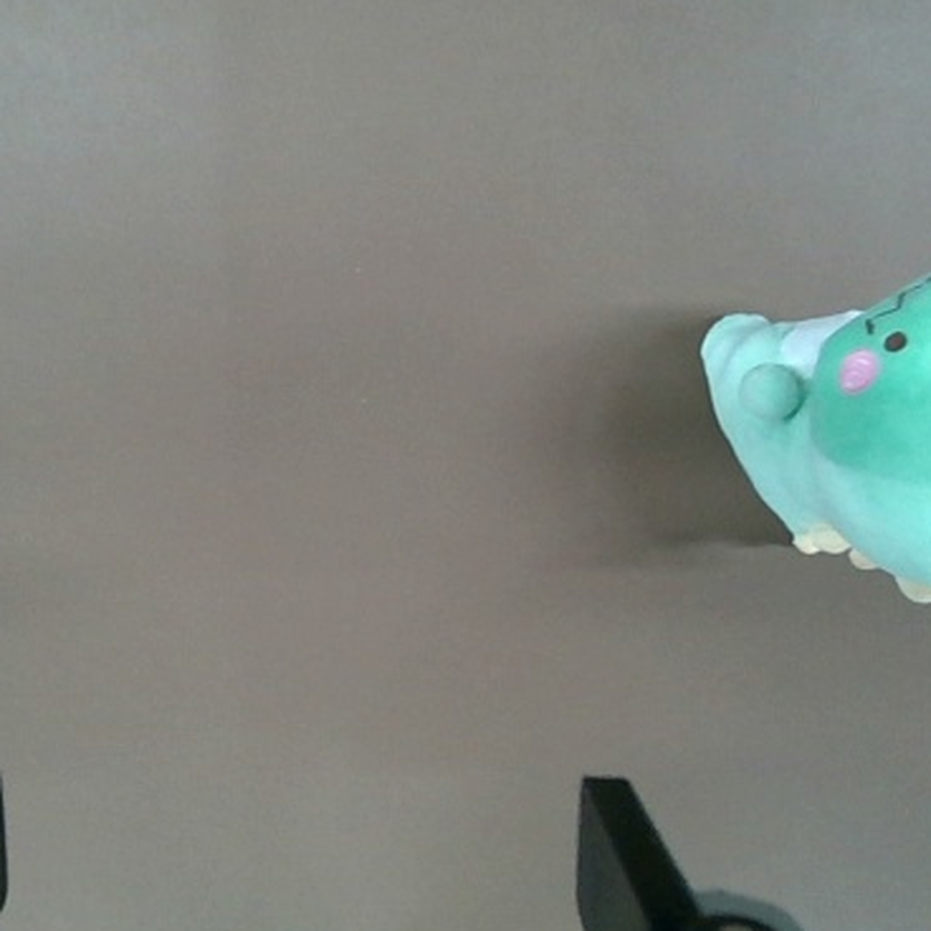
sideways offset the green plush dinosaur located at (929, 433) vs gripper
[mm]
219 millimeters right.
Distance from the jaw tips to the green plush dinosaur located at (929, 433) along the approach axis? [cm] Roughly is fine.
Approx. 20 centimeters.
